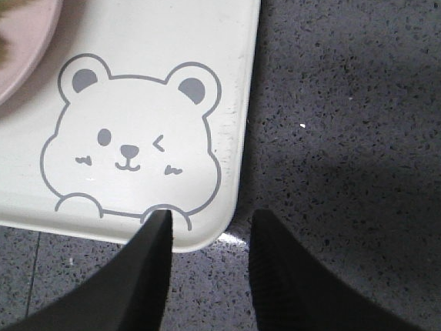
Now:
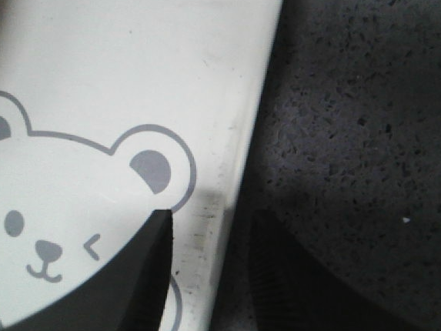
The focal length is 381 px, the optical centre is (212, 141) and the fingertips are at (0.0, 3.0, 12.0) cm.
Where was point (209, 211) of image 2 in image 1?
[231, 110]
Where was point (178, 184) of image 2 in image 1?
[210, 96]
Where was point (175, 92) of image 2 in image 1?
[203, 40]
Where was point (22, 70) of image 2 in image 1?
[101, 38]
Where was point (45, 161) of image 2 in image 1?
[122, 94]
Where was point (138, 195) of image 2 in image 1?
[185, 106]
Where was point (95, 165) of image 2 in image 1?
[156, 92]
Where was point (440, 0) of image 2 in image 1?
out of view
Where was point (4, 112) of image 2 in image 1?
[91, 67]
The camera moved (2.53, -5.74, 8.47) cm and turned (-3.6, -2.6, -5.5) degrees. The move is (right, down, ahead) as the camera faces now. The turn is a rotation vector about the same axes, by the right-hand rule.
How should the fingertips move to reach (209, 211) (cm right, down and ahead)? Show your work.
Match in image 1: (231, 110)
Lens distortion: small
Corrected for the turn = (231, 110) rotated by (3.6, 2.6, 5.5) degrees = (253, 88)
Disparity in y = 88 − 211 = -123 px
Pixels from centre = 88 − 141 = -53 px
Depth = (focal length × move down − pixels from centre × move ahead) / disparity = (381 × (-5.74) − (-53) × 8.47) / (-123) = (-2186.94 − (-448.91)) / (-123) = -1738.03 / (-123) = 14.1 cm
Right of the camera = (x − centre x) × depth / focal length = (209 − 212) × 14.1 / 381 = -0.1 cm
Down from the camera = (y − centre y) × depth / focal length = (211 − 141) × 14.1 / 381 = 2.6 cm
From the fingertips = (right, down, depth) − fingertips = (-0.1, 2.6, 14.1) − (0.0, 3.0, 12.0) = (-0.1, -0.4, 2.1) cm
Between the fingers? no
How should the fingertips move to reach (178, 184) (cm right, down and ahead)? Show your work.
Match in image 1: (210, 96)
Lens distortion: small
Corrected for the turn = (210, 96) rotated by (3.6, 2.6, 5.5) degrees = (233, 72)
Disparity in y = 72 − 184 = -112 px
Pixels from centre = 72 − 141 = -69 px
Depth = (focal length × move down − pixels from centre × move ahead) / disparity = (381 × (-5.74) − (-69) × 8.47) / (-112) = (-2186.94 − (-584.43)) / (-112) = -1602.51 / (-112) = 14.3 cm
Right of the camera = (x − centre x) × depth / focal length = (178 − 212) × 14.3 / 381 = -1.3 cm
Down from the camera = (y − centre y) × depth / focal length = (184 − 141) × 14.3 / 381 = 1.6 cm
From the fingertips = (right, down, depth) − fingertips = (-1.3, 1.6, 14.3) − (0.0, 3.0, 12.0) = (-1.3, -1.4, 2.3) cm
Between the fingers? no
